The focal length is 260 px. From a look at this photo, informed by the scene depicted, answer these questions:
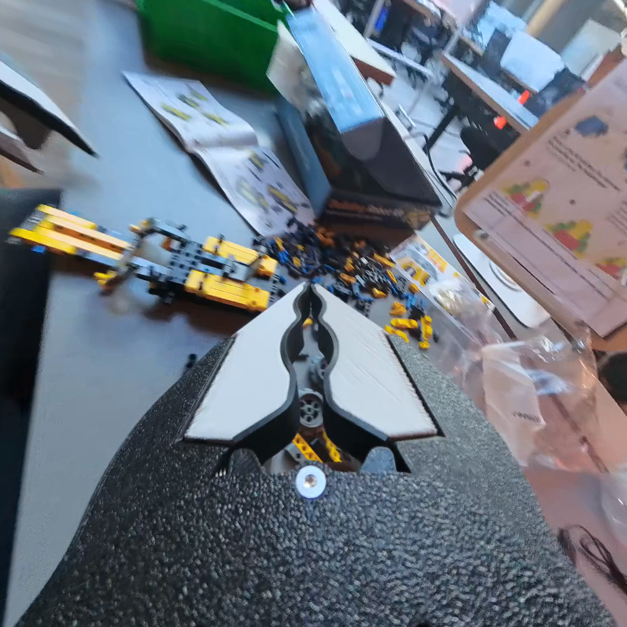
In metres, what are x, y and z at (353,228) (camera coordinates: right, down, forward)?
(0.066, -0.140, 0.431)

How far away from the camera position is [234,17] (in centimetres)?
45.0

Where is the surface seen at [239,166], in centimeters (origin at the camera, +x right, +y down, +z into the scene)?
(-10.7, -21.2, 38.0)

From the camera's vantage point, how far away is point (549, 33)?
4.773m

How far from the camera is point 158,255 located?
0.275 metres

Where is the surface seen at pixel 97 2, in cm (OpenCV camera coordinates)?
(-40.5, -58.5, 49.4)

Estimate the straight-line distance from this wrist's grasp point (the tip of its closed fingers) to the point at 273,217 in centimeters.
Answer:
25.4

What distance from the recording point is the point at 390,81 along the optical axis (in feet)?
2.703

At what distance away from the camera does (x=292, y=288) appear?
0.319 m

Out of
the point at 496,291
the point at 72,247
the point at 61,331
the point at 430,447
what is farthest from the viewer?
the point at 496,291

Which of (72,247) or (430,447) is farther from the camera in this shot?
(72,247)

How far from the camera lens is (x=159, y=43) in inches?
18.03

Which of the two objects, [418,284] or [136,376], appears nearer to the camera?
[136,376]

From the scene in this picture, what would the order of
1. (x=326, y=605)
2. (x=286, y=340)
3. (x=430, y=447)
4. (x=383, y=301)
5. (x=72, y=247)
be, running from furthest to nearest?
(x=383, y=301) → (x=72, y=247) → (x=286, y=340) → (x=430, y=447) → (x=326, y=605)

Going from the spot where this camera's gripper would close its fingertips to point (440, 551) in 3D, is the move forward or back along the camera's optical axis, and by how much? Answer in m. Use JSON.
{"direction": "back", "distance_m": 0.110}

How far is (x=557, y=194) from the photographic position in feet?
1.283

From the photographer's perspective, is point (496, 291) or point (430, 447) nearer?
point (430, 447)

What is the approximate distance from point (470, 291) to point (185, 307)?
39.3cm

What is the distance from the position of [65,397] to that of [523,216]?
59.0 centimetres

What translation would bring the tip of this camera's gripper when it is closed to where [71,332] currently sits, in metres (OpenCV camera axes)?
(-0.193, 0.030, 0.057)

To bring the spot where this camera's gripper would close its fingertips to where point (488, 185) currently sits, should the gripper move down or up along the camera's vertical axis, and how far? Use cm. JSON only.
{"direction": "up", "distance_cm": 19.1}

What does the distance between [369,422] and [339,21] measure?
55.92 inches

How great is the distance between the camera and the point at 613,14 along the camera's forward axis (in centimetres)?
428.5

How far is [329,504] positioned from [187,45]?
27.55 inches

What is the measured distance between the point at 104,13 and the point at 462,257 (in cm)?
80.8

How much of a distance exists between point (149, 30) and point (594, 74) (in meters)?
2.286

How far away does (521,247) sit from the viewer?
414 mm
